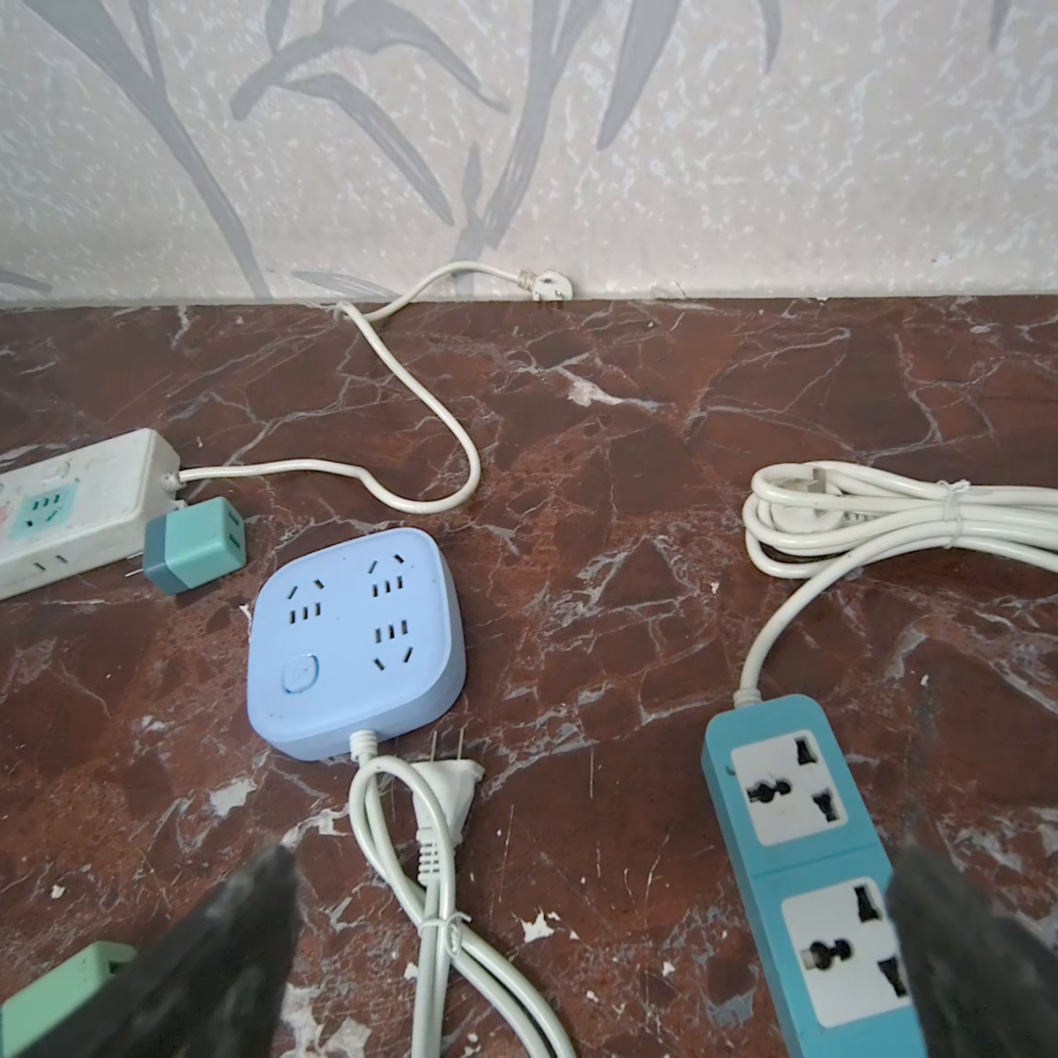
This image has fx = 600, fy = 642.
I'm trying to figure out which is smaller in real life, the teal plug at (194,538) or the blue rounded socket block at (359,659). Which is it?
1. the blue rounded socket block
2. the teal plug
2. the teal plug
For the blue rounded socket block at (359,659) to end up at the teal plug, does it shift right or left?
1. left
2. right
1. left
From the camera's view, compared with the teal power strip, is the teal plug right or left?
1. left
2. right
1. left
